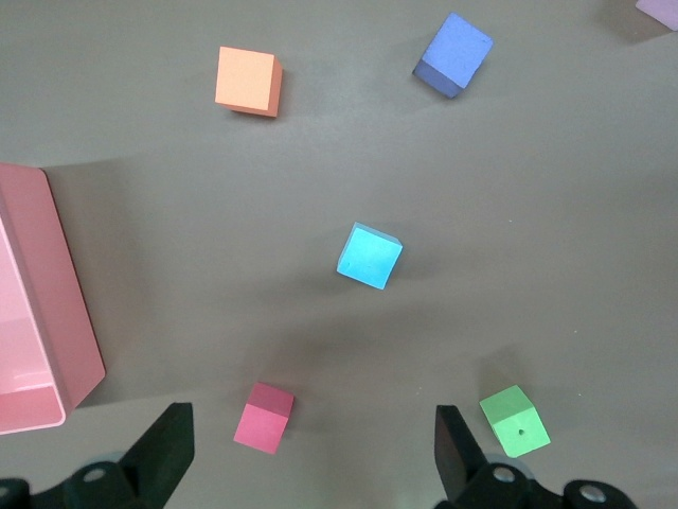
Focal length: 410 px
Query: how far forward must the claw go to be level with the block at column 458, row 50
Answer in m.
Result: 0.307 metres
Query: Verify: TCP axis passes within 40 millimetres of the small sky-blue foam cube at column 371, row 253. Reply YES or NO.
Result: NO
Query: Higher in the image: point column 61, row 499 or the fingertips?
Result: the fingertips
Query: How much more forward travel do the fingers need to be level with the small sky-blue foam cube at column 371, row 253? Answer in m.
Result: 0.332 metres
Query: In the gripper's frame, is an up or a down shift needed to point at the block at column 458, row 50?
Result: up
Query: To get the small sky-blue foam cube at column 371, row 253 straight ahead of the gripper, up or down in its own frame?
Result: up
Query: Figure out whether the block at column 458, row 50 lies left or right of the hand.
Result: right
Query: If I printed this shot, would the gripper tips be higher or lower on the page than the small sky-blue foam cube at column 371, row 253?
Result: lower
